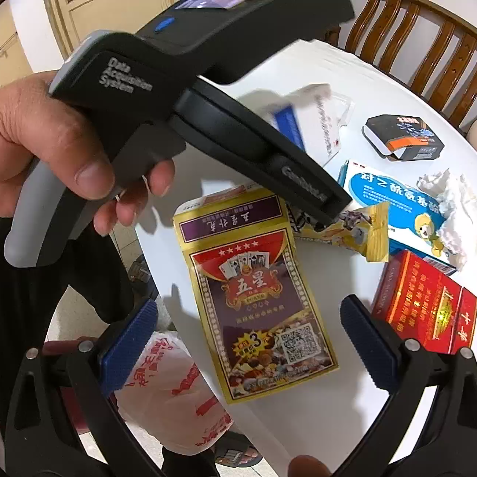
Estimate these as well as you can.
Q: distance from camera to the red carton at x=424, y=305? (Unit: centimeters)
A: Around 10.3 centimeters.
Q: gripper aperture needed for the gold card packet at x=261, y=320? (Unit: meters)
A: Around 0.057 meters.
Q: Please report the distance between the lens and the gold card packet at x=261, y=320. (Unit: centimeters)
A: Around 10.6 centimeters.
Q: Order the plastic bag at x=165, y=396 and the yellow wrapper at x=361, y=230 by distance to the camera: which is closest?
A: The yellow wrapper.
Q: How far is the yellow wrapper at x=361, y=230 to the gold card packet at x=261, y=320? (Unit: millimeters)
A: Around 69 millimeters.
